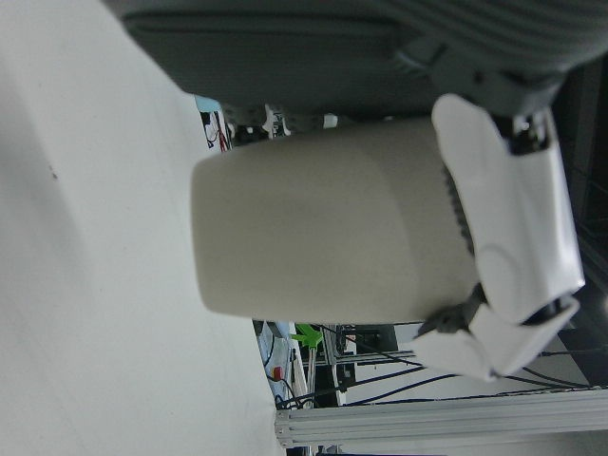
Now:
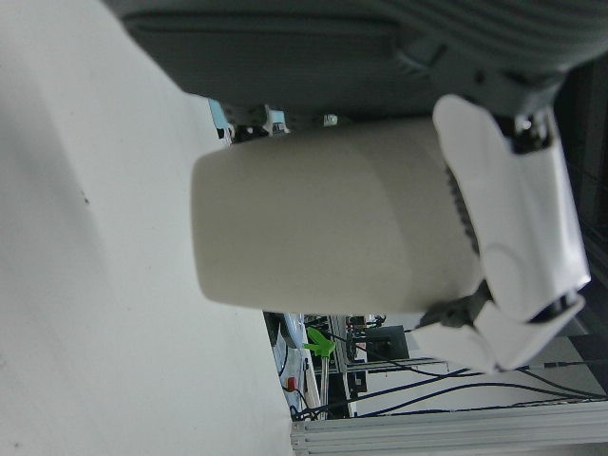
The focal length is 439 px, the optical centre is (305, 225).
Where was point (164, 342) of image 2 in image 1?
[140, 326]
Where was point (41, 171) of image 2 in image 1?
[3, 142]
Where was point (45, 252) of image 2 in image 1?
[7, 226]
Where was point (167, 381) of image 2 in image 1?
[143, 366]
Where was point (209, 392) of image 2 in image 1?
[189, 379]
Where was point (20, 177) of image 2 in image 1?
out of view
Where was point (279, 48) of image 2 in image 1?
on the gripper
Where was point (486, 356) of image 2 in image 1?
moved
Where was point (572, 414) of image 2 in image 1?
[556, 403]
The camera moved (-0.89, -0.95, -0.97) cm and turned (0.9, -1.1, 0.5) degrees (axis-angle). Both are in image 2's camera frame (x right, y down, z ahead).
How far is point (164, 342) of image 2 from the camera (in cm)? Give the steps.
Same point in image 1: (140, 326)
Lens distortion: small
Without the rotation = (140, 326) rotated by (-0.9, 1.1, -0.5) degrees = (150, 334)
Shift in x = 150 − 164 = -14 px
Pixels from centre = 150 − 305 = -155 px
Depth = (focal length × move right − pixels from centre × move ahead) / shift = (439 × (-0.89) − (-155) × (-0.97)) / (-14) = (-390.71 − 150.35) / (-14) = -541.06 / (-14) = 38.6 cm
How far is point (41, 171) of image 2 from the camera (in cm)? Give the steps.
Same point in image 1: (3, 142)
Lens distortion: small
Without the rotation = (3, 142) rotated by (-0.9, 1.1, -0.5) degrees = (15, 153)
Shift in x = 15 − 41 = -26 px
Pixels from centre = 15 − 305 = -290 px
Depth = (focal length × move right − pixels from centre × move ahead) / shift = (439 × (-0.89) − (-290) × (-0.97)) / (-26) = (-390.71 − 281.3) / (-26) = -672.01 / (-26) = 25.8 cm
